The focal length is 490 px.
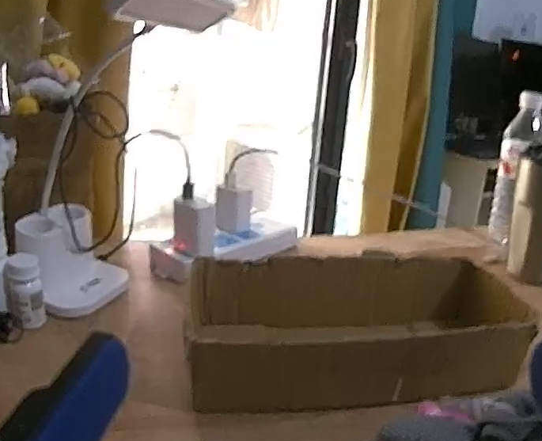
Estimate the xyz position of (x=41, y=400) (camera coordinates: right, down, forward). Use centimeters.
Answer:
(-4.7, 3.6, 8.6)

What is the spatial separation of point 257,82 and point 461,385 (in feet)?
5.46

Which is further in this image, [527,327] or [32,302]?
[32,302]

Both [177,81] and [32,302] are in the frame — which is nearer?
[32,302]

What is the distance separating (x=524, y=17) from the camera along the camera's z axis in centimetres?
192.6

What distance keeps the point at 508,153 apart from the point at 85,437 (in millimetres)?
650

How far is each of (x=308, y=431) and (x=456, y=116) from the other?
1.69m

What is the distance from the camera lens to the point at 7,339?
363 millimetres

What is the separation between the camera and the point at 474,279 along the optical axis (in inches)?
16.80

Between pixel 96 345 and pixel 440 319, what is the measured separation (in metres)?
0.40

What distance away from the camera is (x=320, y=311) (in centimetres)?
43.1

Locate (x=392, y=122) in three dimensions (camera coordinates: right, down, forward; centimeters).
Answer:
(29.9, -24.3, 115.8)

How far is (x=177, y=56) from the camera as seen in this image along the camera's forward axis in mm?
1875

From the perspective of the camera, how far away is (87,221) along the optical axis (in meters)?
0.48

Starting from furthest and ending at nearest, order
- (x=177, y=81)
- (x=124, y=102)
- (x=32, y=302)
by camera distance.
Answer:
(x=177, y=81)
(x=124, y=102)
(x=32, y=302)

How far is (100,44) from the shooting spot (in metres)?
0.59

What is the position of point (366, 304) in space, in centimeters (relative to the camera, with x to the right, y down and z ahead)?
(8.7, 7.7, 43.4)

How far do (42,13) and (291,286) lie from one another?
45.1 centimetres

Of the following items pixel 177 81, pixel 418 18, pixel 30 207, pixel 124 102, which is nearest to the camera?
pixel 30 207

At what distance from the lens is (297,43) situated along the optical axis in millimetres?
1751

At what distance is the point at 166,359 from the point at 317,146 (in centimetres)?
115.8

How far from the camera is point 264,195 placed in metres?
2.05

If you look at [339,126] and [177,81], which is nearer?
[339,126]
